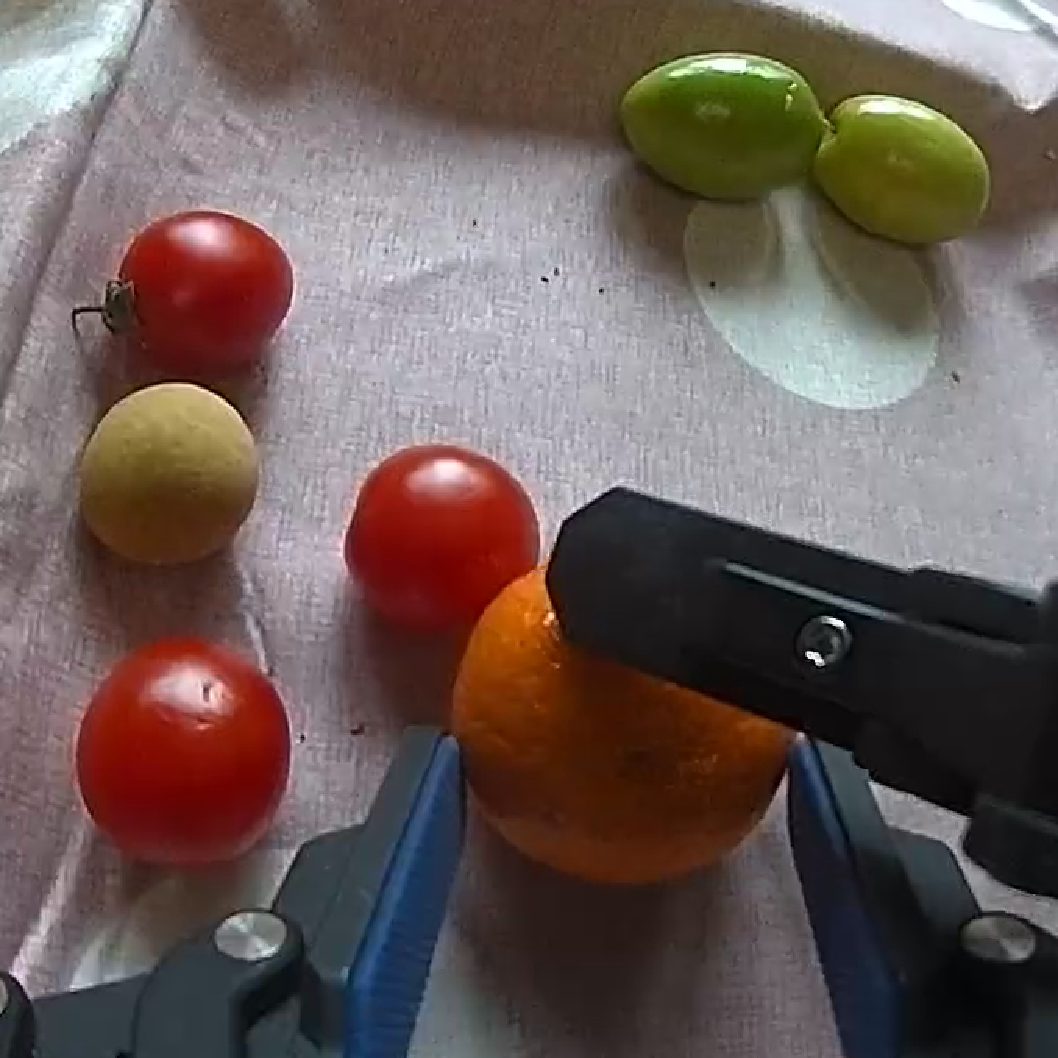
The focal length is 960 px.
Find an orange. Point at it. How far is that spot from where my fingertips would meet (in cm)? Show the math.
Where the fingertips would meet: at (636, 767), depth ≈ 13.1 cm
Orange: at (612, 774), depth ≈ 10.8 cm
Ahead = object depth − fingertip depth = 10.8 − 13.1 = -2.3 cm
Right of the fingertips ≈ -0.3 cm
Down from the fingertips ≈ -0.5 cm
Straight-line distance = √(ahead² + right² + down²) = √((-2.3)² + (-0.3)² + (-0.5)²) = 2.4 cm
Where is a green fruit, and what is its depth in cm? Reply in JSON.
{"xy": [724, 125], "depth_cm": 19.4}
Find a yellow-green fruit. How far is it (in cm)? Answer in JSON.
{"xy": [169, 472], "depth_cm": 12.3}
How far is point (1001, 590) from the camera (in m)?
0.071
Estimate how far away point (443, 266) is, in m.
0.179
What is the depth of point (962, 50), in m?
0.236
